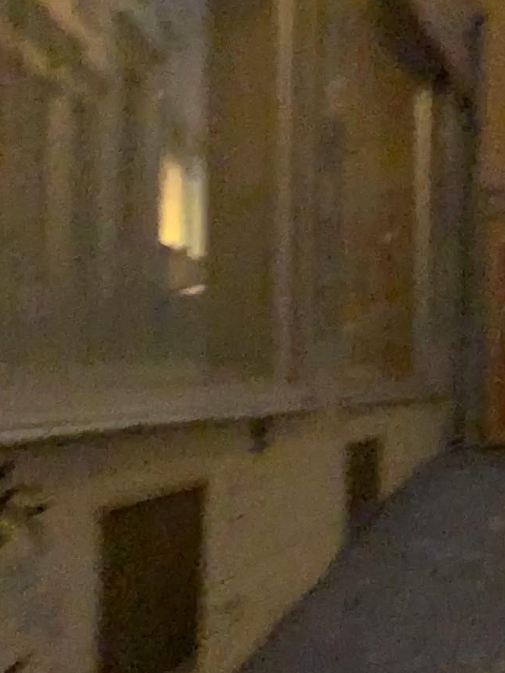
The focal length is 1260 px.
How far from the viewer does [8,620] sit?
6.64ft

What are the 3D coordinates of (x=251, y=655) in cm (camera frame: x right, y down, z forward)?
(0, 85, 340)

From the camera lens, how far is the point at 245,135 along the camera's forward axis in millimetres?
3739

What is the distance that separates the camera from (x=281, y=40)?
3.93 metres

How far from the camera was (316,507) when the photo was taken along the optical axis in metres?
3.81

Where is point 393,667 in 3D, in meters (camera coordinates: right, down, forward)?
(0.36, 0.84, 3.24)

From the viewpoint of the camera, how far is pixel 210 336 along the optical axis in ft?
11.6

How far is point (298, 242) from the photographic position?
4.03 metres

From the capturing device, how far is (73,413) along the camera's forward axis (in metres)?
2.21

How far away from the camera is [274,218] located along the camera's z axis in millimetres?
3903

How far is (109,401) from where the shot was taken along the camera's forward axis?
7.72 ft
